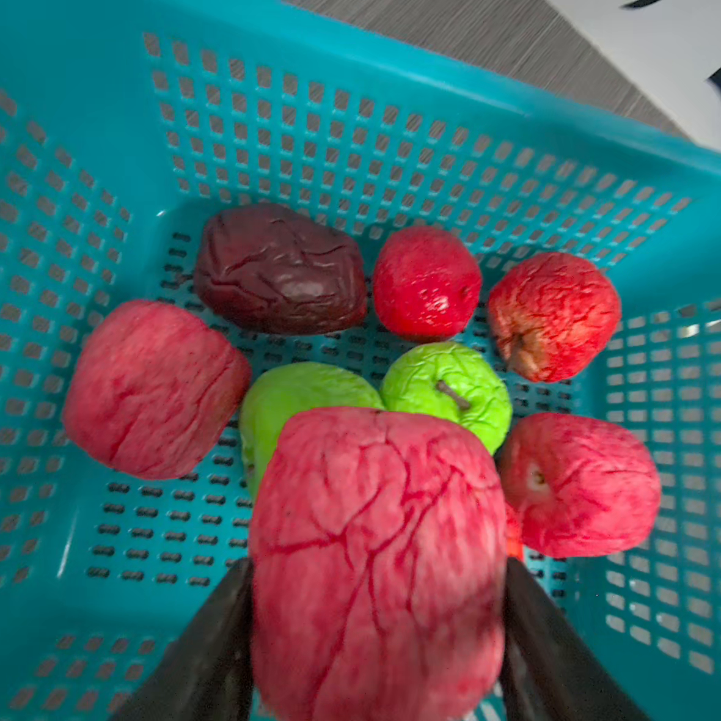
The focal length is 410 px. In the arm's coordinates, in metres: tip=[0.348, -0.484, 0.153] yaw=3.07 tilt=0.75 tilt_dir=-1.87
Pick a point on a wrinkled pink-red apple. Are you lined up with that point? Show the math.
Wrinkled pink-red apple: pixel (376, 572)
Going straight down, the gripper lands at: (365, 588)
Error right in the picture ≈ -0.004 m
Error up in the picture ≈ 0.009 m
Picture right, in the arm's axes = (cos(yaw), sin(yaw)) = (cos(3.07), sin(3.07)) = (-0.997, 0.072)
Picture up, in the arm's axes = (-sin(yaw), cos(yaw)) = (-0.072, -0.997)
Move = error right * picture right + error up * picture up = -0.004 * (-0.997, 0.072) + 0.009 * (-0.072, -0.997) = (0.003, -0.009) m
New position = tip + move = (0.348, -0.484) + (0.003, -0.009) = (0.351, -0.493) m
Length of the move = sqrt(0.003^2 + (-0.009)^2) = 0.009 m
Lined up (within 0.02 m)? 0.009 < 0.02, so yes
